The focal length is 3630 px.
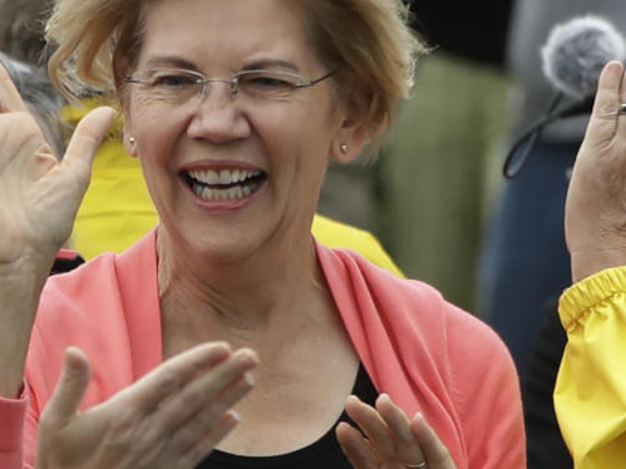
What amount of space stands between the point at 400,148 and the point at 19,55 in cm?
653

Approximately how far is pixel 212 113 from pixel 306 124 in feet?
0.76

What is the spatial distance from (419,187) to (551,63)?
6748mm

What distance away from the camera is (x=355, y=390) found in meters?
5.62

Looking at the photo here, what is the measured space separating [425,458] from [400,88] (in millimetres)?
1242

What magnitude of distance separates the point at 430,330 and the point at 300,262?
0.31 meters

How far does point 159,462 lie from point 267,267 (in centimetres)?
159

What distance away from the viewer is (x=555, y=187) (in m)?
11.5

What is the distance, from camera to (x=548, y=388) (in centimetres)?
769

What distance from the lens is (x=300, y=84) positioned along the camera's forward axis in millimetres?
5760

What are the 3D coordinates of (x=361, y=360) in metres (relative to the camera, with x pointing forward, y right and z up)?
(5.66, 0.08, -0.20)

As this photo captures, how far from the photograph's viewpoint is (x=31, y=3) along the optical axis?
25.1ft

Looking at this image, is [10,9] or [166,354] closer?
[166,354]

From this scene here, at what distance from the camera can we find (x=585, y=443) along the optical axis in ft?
17.7

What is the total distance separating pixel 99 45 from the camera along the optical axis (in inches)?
235

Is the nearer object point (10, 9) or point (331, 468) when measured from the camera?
point (331, 468)

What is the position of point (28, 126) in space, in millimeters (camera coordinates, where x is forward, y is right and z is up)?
(5082, -399, 152)

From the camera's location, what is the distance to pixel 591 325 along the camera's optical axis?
18.0 ft

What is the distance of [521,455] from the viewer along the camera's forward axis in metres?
5.61

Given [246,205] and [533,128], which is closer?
[246,205]

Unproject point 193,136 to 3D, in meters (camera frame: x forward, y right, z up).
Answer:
(5.63, -0.19, 0.15)
